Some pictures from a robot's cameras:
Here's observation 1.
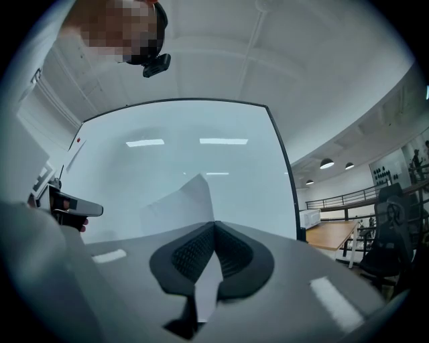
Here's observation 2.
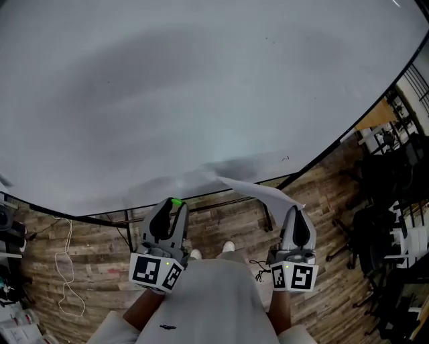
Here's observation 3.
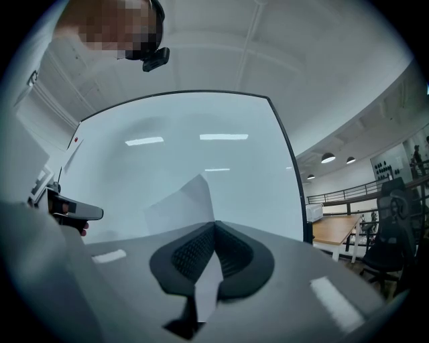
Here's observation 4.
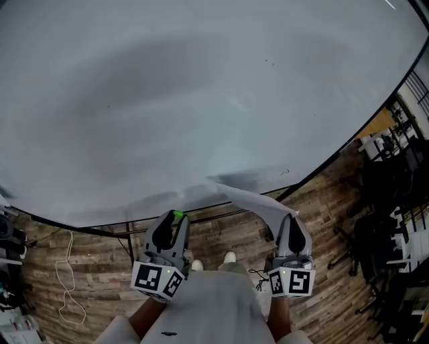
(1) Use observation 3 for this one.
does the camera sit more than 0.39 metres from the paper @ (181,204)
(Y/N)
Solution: N
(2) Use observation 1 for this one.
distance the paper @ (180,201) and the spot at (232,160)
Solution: 0.193 metres
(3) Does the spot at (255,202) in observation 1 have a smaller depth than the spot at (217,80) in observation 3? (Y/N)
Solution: Y
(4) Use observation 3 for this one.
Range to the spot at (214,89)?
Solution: 1.967 metres
